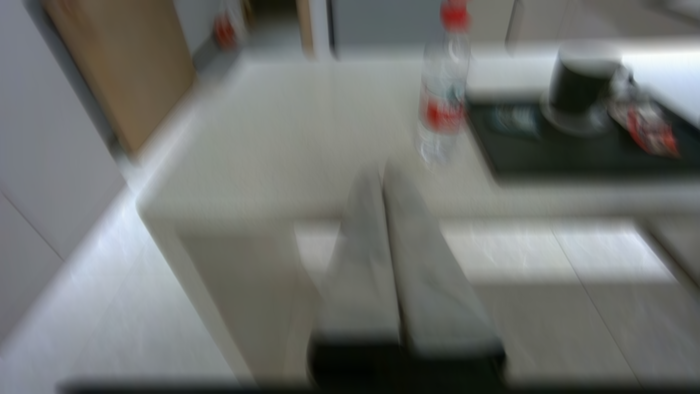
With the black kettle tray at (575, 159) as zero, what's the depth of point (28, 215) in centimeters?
~79.7 cm
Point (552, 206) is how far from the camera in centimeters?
~46.8 cm
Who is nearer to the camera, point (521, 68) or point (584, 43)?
Point (521, 68)
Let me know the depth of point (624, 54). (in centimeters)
~86.7 cm
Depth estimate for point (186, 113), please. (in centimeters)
~268.6 cm
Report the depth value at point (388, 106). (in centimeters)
~69.6 cm
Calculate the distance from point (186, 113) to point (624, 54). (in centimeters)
~266.3 cm
